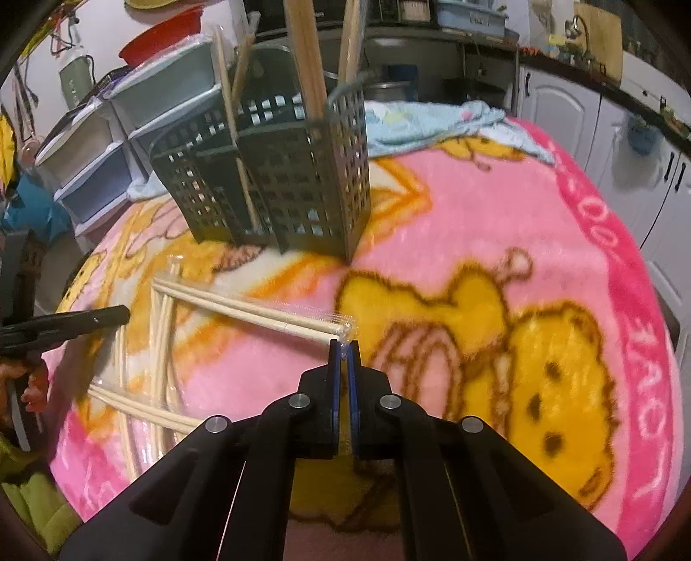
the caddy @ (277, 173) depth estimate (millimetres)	155
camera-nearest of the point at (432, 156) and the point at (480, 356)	point at (480, 356)
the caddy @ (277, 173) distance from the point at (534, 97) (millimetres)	1351
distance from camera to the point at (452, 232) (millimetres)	201
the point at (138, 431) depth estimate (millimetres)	128
